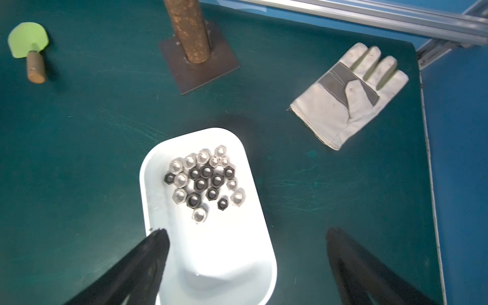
Question: How far am I from the tree trunk, measured at the fingertips in inches? Tell me briefly.
Answer: 13.3 inches from the fingertips.

Question: How far am I from the beige work glove, measured at the fingertips in inches? Tell me briefly.
Answer: 15.7 inches from the fingertips.

Question: How far am I from the dark square base plate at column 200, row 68, measured at the fingertips in inches? Tell me briefly.
Answer: 14.8 inches from the fingertips.

